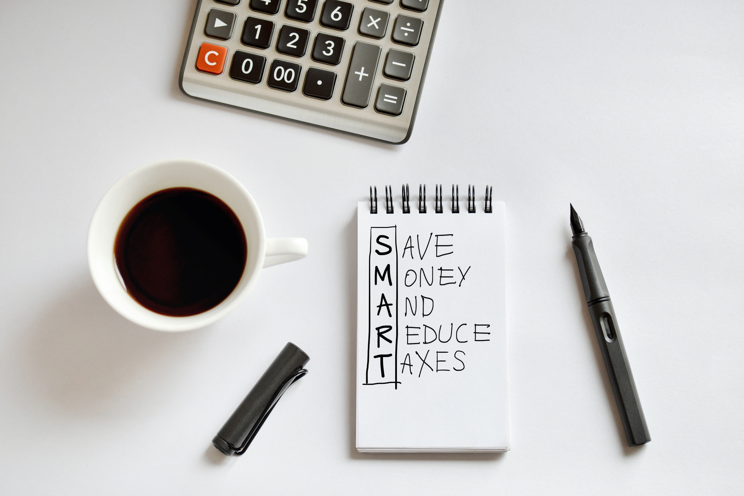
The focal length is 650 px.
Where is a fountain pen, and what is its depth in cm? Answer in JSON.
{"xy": [608, 334], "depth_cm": 35.0}
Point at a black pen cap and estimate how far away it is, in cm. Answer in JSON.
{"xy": [261, 401], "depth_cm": 34.1}
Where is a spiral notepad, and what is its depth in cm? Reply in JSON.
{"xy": [432, 324], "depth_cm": 34.9}
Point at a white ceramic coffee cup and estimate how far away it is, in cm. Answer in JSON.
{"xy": [177, 180], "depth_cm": 31.8}
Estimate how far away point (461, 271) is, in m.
0.351
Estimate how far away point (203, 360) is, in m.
0.349
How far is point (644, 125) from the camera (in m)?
0.368
